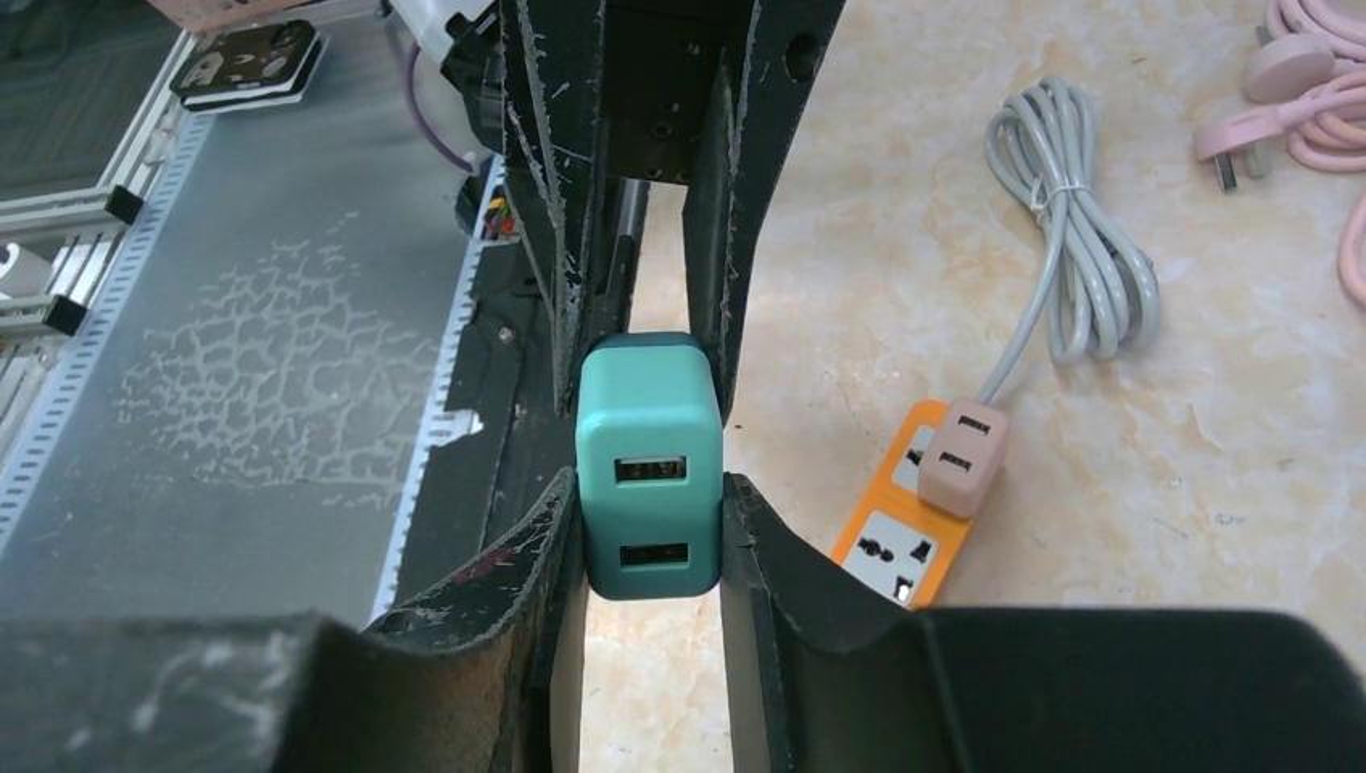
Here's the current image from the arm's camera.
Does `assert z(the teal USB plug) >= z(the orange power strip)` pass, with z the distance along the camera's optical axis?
no
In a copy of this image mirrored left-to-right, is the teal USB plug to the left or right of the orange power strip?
right
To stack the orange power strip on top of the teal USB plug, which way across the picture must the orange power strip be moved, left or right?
left
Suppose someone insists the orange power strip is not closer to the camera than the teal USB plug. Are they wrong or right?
right
